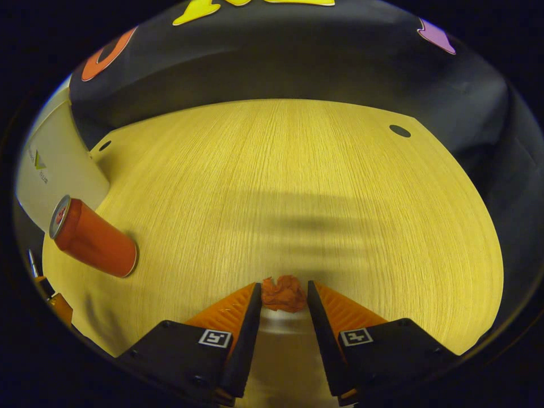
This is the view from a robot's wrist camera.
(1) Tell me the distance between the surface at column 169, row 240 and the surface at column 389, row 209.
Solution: 27.0 centimetres.
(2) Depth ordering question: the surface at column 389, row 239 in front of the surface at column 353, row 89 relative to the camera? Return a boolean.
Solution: True
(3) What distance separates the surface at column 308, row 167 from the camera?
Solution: 24.1 centimetres.
